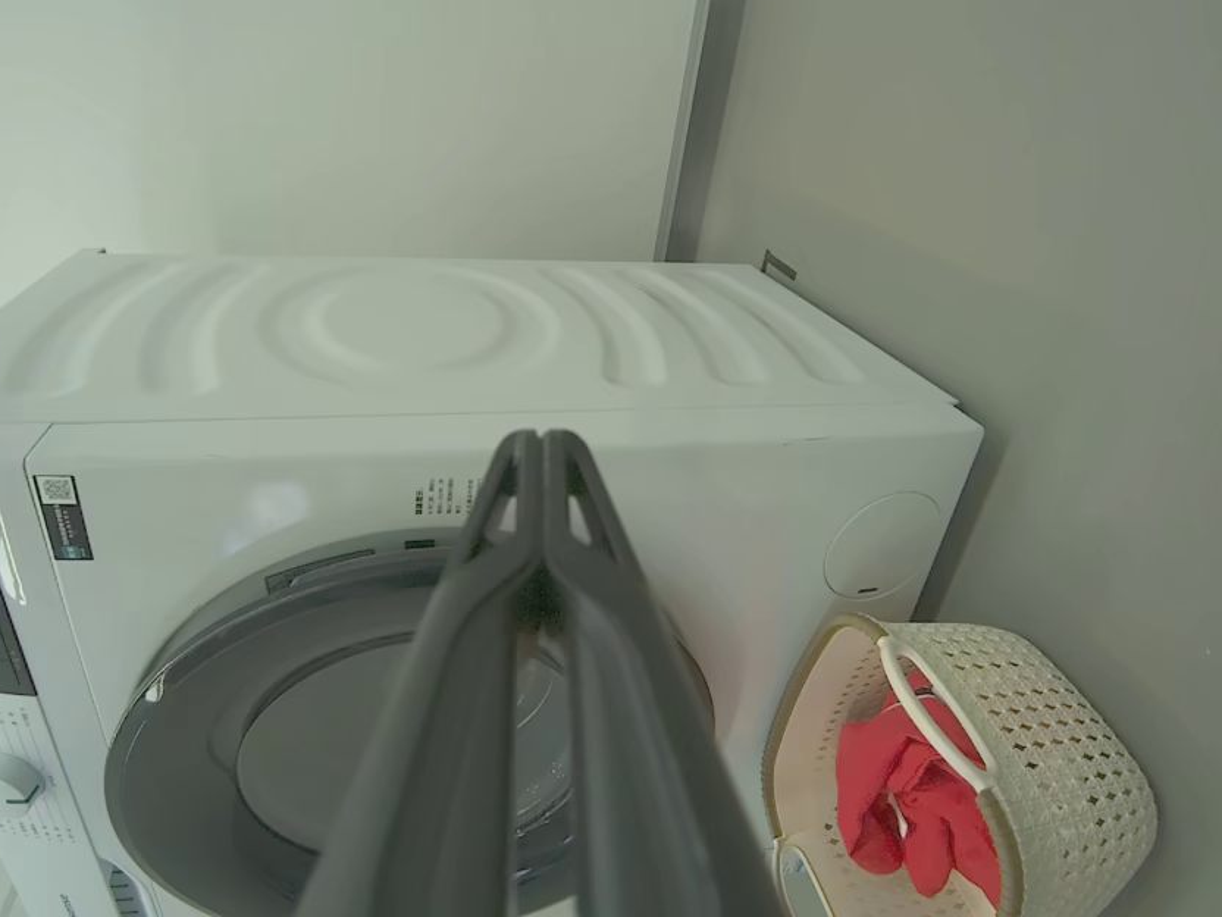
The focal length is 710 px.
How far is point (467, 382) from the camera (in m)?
0.566
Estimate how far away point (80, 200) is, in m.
0.913
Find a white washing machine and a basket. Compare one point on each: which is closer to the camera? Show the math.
White washing machine: at (160, 481), depth ≈ 46.4 cm
Basket: at (1068, 804), depth ≈ 38.6 cm
Comparison: 38.6 < 46.4
Answer: basket
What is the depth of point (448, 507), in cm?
48.9
